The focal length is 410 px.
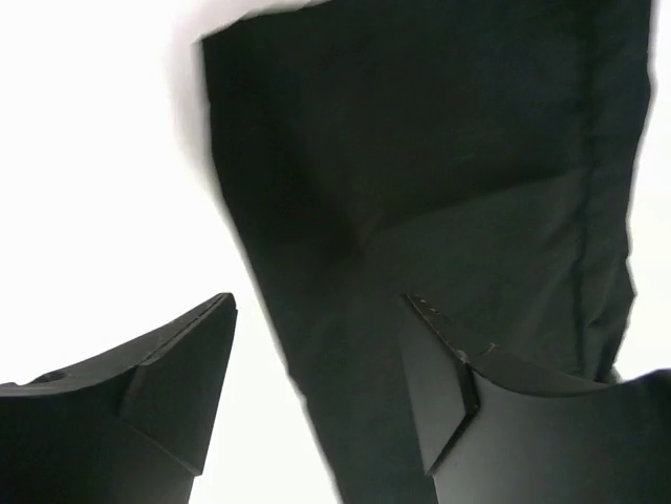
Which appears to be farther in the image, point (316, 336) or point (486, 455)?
point (316, 336)

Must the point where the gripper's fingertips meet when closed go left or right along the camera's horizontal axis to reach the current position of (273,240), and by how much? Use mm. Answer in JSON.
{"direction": "left", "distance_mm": 25}

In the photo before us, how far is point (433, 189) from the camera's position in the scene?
0.674ft

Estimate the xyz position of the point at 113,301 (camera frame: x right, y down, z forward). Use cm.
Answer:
(-10.1, 2.0, 18.3)

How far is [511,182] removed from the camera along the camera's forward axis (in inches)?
8.57

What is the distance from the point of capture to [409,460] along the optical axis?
275mm

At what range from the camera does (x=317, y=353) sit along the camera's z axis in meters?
0.22

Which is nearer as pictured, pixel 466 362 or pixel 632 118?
pixel 466 362

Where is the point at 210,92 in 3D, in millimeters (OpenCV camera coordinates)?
(-51, -66, 163)

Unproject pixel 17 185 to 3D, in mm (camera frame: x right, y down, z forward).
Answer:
(-122, -28, 154)

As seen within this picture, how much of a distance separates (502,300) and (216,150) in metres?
0.18

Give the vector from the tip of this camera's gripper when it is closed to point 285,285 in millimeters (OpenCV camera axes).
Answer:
(-20, -3, 55)

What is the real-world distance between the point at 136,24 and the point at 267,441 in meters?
0.22

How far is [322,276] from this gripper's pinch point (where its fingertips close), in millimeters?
57

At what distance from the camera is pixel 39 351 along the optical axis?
18.1 cm

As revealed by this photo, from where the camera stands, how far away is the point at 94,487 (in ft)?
0.22

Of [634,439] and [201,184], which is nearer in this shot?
[634,439]

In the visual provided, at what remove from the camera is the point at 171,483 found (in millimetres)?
91

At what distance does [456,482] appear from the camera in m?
0.09

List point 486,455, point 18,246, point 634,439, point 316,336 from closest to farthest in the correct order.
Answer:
point 634,439 → point 486,455 → point 18,246 → point 316,336

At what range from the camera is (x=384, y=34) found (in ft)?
0.56

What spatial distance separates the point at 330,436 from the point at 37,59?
234mm

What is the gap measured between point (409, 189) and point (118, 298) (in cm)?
14.4

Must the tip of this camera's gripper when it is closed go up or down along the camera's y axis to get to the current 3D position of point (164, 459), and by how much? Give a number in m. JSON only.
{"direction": "down", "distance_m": 0.027}

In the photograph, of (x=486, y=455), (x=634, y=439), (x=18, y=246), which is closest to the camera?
(x=634, y=439)

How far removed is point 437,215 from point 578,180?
8.9cm

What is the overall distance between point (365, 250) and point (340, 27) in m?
0.10
